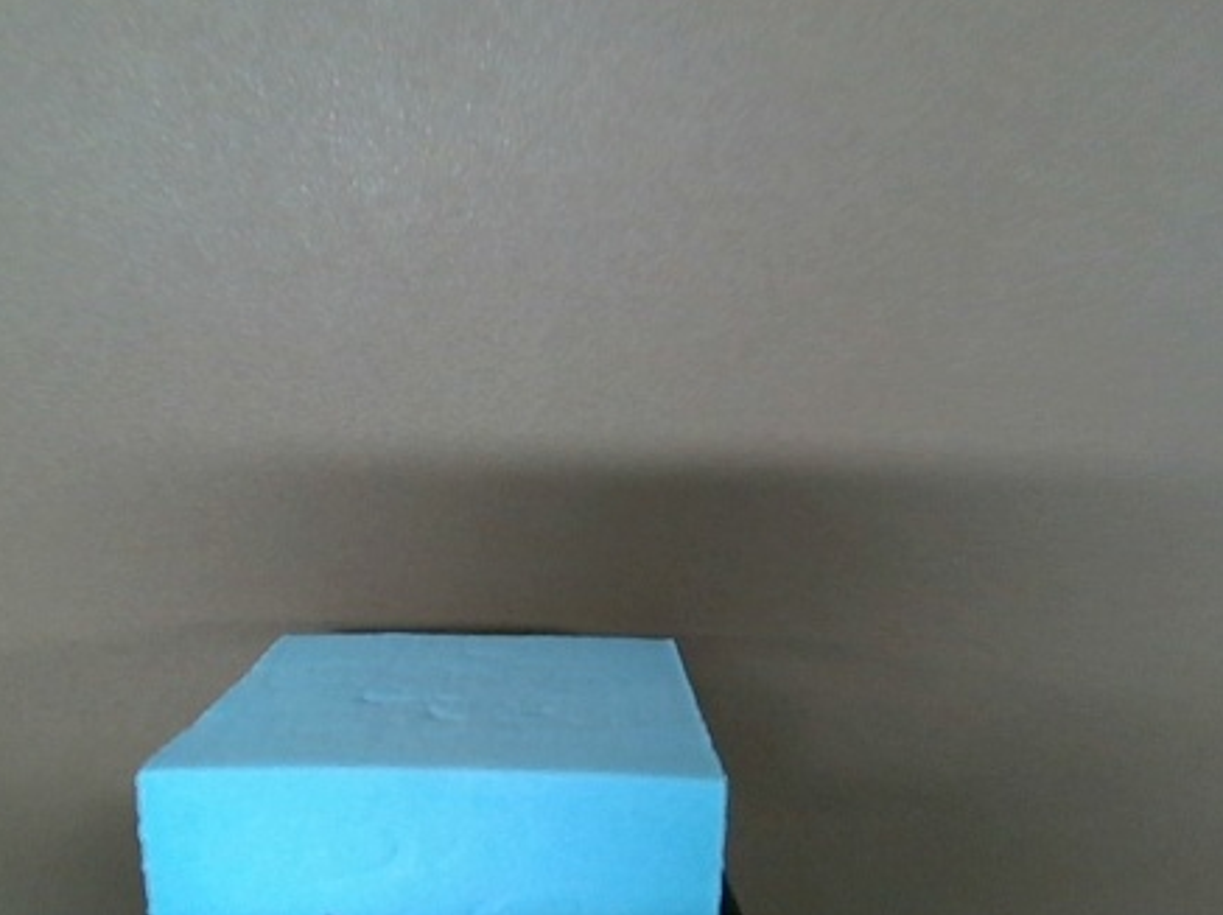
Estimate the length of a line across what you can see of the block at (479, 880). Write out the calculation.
True size ≈ 5.9 cm
Opposite edges: (146, 880), (720, 880)
Apparent size = 720 − 146 = 574 px
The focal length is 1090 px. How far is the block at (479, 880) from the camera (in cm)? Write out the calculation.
Depth = focal length × true size ÷ apparent size = 1090 × 5.9 ÷ 574 = 11.2 cm
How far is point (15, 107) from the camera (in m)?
0.16
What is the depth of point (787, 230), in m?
0.17
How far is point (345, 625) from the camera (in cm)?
17.8
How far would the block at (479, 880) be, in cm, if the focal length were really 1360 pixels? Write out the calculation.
Depth = focal length × true size ÷ apparent size = 1360 × 5.9 ÷ 574 = 14.0 cm
